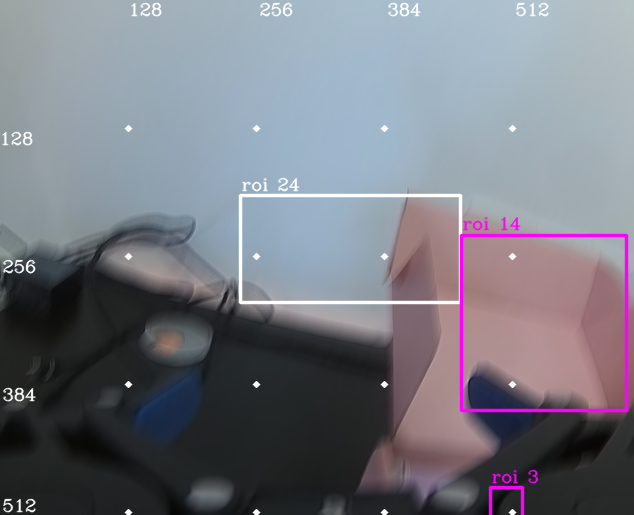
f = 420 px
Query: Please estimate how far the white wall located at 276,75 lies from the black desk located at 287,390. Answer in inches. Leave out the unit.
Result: 11
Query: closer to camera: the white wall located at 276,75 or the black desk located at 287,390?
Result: black desk
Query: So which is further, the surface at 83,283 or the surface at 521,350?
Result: surface at 83,283
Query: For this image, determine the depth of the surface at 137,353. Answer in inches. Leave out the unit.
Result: 11
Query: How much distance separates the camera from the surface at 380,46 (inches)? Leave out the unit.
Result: 14
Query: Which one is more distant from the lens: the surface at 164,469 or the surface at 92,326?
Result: surface at 92,326
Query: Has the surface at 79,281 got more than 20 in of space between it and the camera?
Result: no
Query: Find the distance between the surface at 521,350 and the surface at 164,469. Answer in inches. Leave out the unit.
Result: 10
